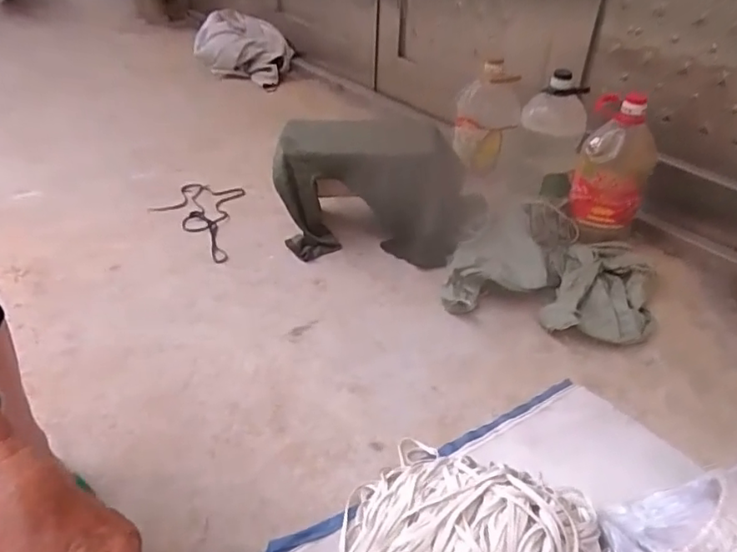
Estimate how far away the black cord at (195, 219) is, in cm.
147.7
